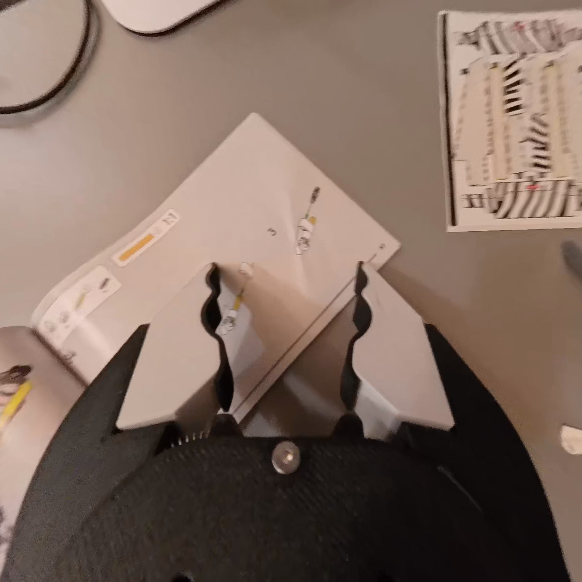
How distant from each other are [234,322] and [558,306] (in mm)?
197

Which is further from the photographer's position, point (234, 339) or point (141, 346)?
point (234, 339)

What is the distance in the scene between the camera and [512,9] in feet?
0.529

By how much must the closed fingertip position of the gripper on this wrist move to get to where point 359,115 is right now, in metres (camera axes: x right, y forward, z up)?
(0.045, 0.006, 0.100)

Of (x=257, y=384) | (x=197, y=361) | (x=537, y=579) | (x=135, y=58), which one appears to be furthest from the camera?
(x=135, y=58)

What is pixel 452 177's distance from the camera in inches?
6.11

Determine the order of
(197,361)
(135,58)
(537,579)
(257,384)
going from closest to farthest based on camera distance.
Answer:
(537,579) < (197,361) < (257,384) < (135,58)

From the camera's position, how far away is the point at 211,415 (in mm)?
69

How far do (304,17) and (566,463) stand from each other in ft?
1.062

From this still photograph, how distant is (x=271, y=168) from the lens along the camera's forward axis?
6.11 inches

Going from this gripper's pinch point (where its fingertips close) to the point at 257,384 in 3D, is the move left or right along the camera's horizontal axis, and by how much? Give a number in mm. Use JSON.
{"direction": "left", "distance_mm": 19}

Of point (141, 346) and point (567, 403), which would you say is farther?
point (567, 403)

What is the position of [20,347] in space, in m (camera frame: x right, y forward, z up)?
(-0.141, 0.127, -0.029)

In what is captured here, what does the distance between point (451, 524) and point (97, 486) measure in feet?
0.219

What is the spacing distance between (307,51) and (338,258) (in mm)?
140

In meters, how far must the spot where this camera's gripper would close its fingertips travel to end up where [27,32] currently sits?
0.237

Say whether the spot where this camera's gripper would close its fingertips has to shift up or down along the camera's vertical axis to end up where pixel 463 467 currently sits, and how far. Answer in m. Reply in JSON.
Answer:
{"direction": "down", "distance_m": 0.052}

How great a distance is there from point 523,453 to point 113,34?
0.953ft

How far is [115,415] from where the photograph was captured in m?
0.061

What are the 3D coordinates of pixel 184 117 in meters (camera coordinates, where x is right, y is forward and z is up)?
(-0.070, 0.159, 0.113)

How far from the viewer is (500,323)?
0.149 metres

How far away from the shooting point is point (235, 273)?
0.149 m

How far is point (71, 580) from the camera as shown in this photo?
36mm

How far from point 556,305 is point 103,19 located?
34.7 centimetres

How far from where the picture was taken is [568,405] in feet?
0.478

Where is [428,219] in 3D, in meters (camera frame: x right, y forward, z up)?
(0.087, 0.154, 0.045)

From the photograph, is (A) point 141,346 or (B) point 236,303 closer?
(A) point 141,346
